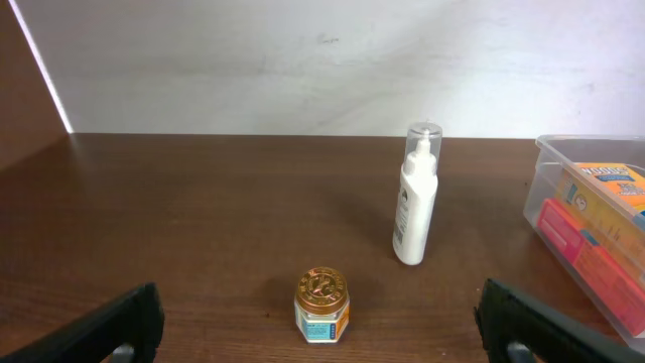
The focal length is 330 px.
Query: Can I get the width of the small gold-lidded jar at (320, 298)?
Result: 0.042 m.
